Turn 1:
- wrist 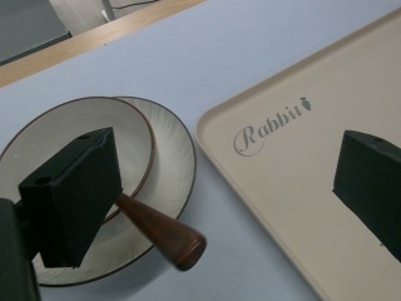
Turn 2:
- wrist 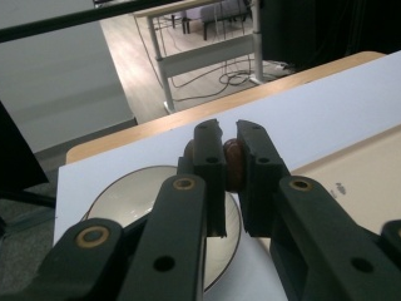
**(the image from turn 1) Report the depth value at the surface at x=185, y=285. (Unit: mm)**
~202 mm

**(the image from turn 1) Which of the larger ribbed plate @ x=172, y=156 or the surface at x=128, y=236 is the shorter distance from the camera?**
The surface at x=128, y=236

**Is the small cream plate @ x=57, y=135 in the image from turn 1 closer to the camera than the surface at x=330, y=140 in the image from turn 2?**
Yep

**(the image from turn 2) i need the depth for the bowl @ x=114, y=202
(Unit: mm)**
~287 mm

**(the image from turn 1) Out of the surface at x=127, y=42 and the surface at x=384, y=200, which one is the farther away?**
The surface at x=127, y=42

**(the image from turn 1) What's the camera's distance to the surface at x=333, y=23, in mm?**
~370 mm

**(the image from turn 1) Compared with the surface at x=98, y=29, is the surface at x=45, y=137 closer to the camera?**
Yep

